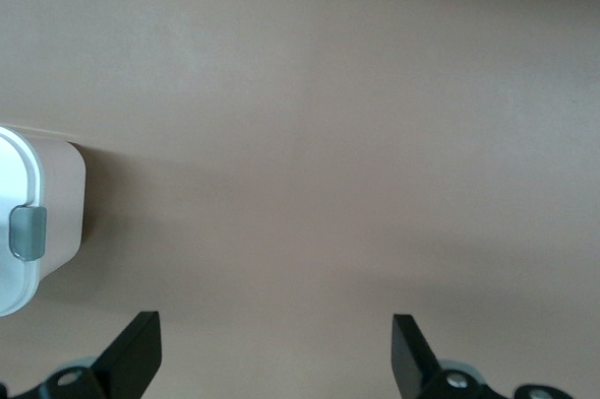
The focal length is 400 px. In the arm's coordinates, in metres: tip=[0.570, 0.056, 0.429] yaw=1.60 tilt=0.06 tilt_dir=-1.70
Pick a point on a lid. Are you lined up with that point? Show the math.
Lid: at (11, 209)
Going straight down, the gripper lands at: (312, 190)
Error right in the picture ~ -0.348 m
Error up in the picture ~ -0.002 m
Picture right, in the arm's axes = (cos(yaw), sin(yaw)) = (cos(1.60), sin(1.60)) = (-0.029, 1.000)
Picture up, in the arm's axes = (-sin(yaw), cos(yaw)) = (-1.000, -0.029)
Move = error right * picture right + error up * picture up = -0.348 * (-0.029, 1.000) + (-0.002) * (-1.000, -0.029) = (0.012, -0.348) m
New position = tip + move = (0.570, 0.056) + (0.012, -0.348) = (0.582, -0.292) m
Length of the move = sqrt(0.012**2 + (-0.348)**2) = 0.348 m
Lined up (within 0.02 m)? 0.348 >= 0.02, so no
